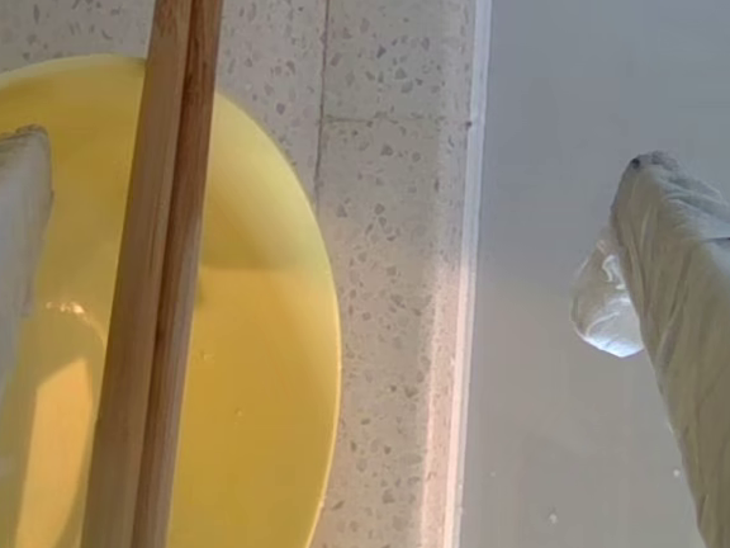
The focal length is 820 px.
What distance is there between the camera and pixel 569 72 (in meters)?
0.25

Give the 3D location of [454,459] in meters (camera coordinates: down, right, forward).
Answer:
(0.056, 0.026, 0.261)

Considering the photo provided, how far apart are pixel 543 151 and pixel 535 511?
0.355 ft

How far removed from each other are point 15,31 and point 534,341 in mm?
173

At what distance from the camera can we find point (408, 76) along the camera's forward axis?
9.99 inches

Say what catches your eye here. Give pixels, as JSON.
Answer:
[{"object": "bowl", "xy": [252, 362]}]

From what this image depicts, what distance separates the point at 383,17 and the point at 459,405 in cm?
12.3

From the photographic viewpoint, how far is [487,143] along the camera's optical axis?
0.26 metres

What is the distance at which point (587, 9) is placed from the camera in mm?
248

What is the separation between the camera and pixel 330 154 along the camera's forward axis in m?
0.26

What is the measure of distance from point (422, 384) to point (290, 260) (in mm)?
95

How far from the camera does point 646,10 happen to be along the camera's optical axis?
24.3cm

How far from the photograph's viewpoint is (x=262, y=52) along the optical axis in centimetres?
23.8

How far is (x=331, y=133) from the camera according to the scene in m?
0.26

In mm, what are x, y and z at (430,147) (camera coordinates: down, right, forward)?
(-39, 19, 252)
